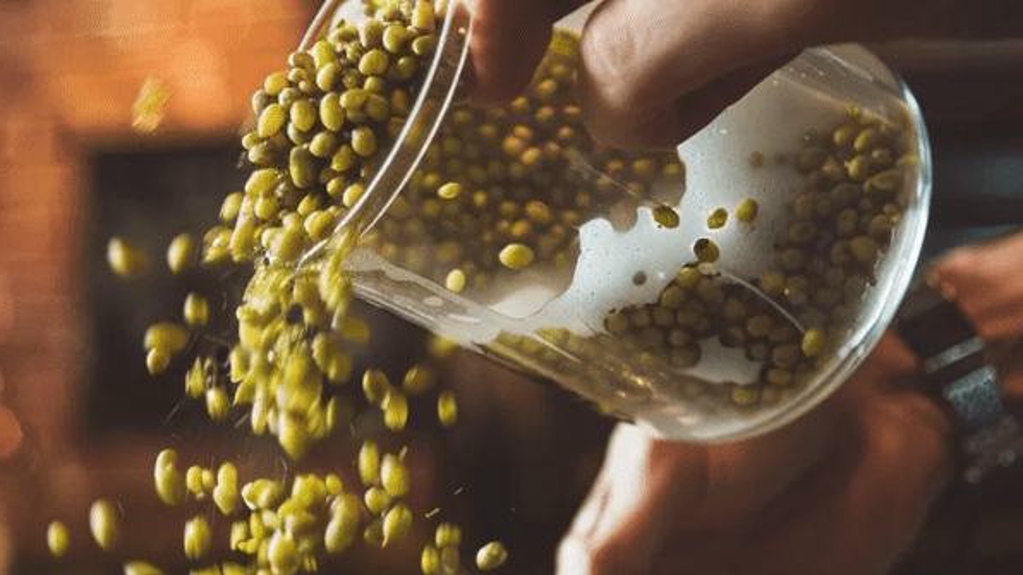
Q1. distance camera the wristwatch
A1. 65.7 centimeters

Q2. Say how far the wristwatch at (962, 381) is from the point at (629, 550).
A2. 11.7 centimeters

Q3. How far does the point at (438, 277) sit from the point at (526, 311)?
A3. 2.2 centimeters

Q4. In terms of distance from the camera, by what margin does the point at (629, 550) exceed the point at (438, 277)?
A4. 16.0 centimeters

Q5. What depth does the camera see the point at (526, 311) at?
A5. 47.8 centimeters

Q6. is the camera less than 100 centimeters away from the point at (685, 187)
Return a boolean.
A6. True

